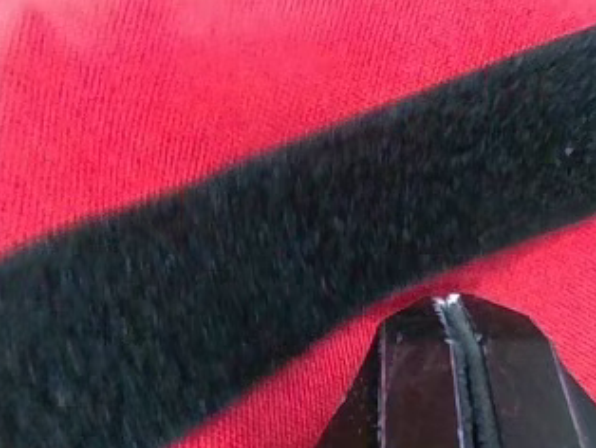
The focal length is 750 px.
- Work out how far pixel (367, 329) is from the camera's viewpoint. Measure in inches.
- 3.8 in
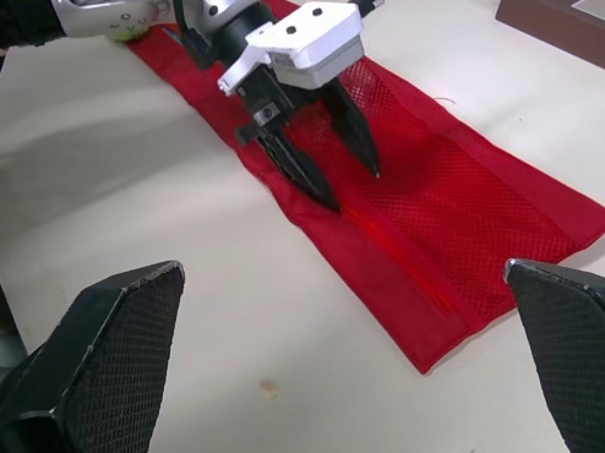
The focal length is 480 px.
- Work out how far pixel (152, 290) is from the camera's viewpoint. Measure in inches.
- 3.3 in
